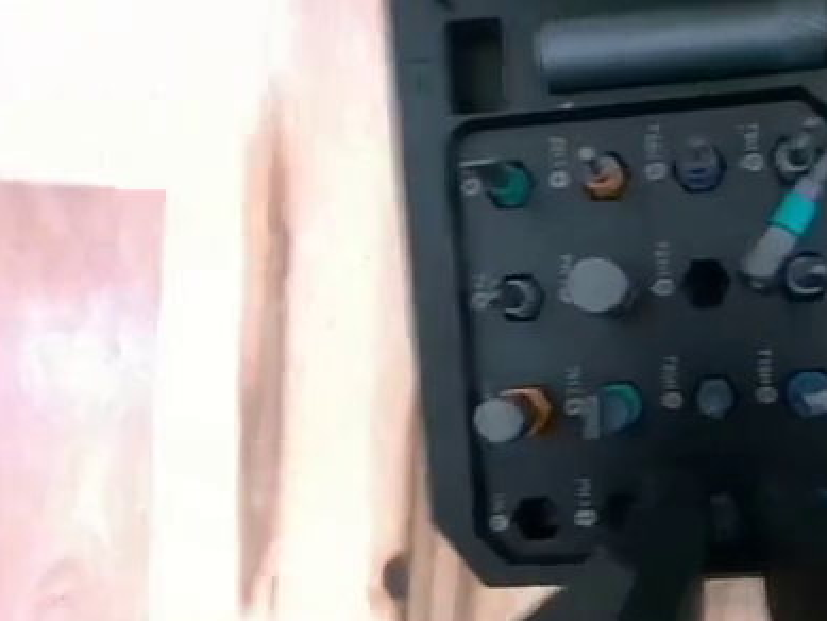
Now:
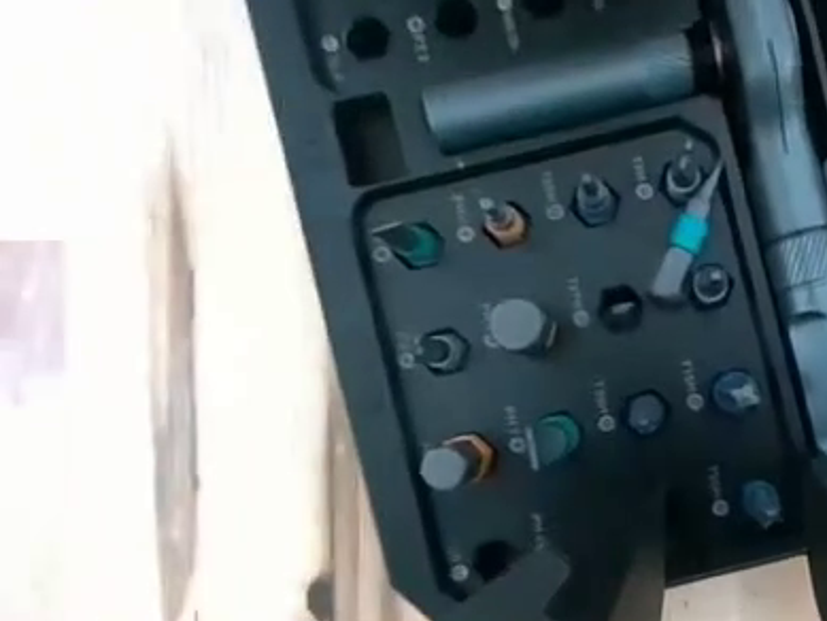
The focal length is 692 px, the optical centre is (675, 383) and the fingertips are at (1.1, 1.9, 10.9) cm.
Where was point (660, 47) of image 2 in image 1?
[798, 7]
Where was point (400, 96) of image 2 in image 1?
[514, 24]
